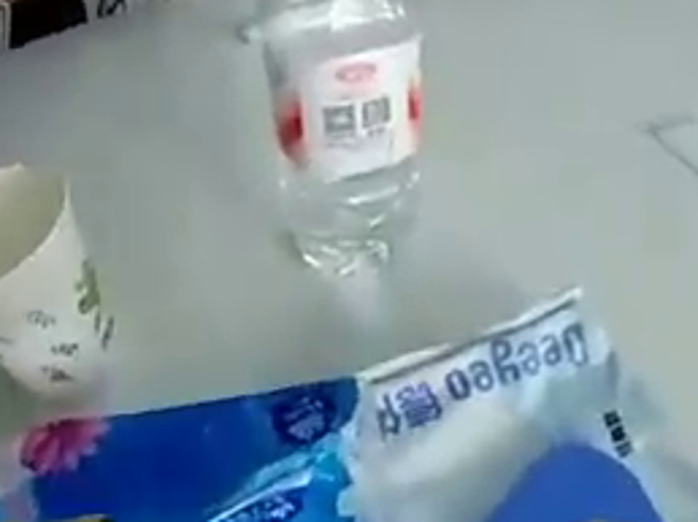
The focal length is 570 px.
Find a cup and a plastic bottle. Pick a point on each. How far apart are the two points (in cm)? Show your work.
Cup: at (33, 298), depth ≈ 17.2 cm
Plastic bottle: at (342, 41), depth ≈ 17.2 cm
Gap across the image ≈ 13.1 cm
Depth gap = 17.2 − 17.2 = 0.0 cm
Total distance = √(gap across the image² + depth gap²) = √(13.1² + 0.0²) = 13.1 cm
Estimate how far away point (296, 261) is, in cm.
26.6
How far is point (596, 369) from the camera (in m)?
0.19
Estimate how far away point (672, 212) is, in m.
0.27
